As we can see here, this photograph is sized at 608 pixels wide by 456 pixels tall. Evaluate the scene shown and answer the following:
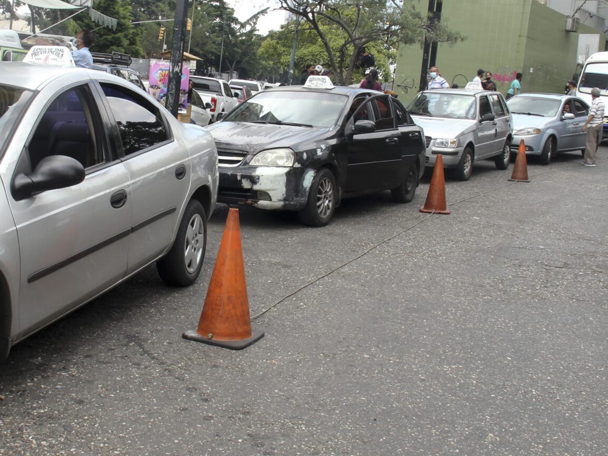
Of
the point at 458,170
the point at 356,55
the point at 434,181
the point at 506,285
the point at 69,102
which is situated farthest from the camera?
the point at 356,55

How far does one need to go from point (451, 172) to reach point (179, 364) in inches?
397

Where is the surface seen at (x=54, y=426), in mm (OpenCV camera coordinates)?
(-1109, 883, 3553)

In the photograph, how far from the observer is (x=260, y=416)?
389 centimetres

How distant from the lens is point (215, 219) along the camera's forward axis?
29.2ft

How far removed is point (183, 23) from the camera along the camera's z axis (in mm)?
12227

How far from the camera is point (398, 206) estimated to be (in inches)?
426

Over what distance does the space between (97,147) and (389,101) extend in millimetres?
6537

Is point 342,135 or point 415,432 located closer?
point 415,432

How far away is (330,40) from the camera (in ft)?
193

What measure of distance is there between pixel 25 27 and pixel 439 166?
18292 millimetres

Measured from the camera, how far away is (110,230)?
4433mm

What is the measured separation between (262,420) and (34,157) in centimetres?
171

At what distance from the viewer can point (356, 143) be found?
9343 millimetres

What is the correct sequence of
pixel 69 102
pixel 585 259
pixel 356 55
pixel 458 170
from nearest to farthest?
pixel 69 102 → pixel 585 259 → pixel 458 170 → pixel 356 55

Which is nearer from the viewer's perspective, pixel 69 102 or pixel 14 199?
pixel 14 199

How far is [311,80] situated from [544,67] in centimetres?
3203

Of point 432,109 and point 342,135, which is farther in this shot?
point 432,109

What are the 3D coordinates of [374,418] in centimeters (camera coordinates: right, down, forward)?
(34, 92, 399)

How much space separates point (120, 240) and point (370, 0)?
19.4m

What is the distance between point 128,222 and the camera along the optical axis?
466 cm

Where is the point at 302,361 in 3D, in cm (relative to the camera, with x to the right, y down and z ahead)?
(-1, 76, 467)

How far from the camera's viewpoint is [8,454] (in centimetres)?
326
